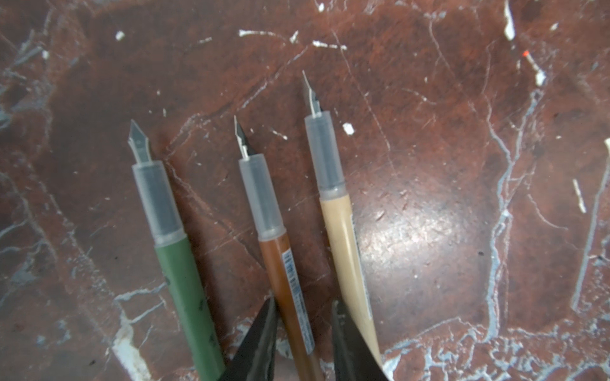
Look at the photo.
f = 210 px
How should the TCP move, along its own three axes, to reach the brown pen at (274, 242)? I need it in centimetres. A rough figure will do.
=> 1 centimetre left, 3 centimetres up and 1 centimetre forward
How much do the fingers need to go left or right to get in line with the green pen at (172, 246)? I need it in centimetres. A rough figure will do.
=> 5 centimetres left
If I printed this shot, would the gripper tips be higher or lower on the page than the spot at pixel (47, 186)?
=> lower
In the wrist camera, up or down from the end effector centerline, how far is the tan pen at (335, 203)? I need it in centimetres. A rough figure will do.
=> 5 centimetres up
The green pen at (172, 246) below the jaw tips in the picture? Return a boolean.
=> false
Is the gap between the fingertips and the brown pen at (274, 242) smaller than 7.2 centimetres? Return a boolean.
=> true
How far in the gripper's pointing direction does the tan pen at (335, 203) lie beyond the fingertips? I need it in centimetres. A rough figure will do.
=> 1 centimetre
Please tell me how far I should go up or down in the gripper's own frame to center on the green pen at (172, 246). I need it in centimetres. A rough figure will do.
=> 3 centimetres up
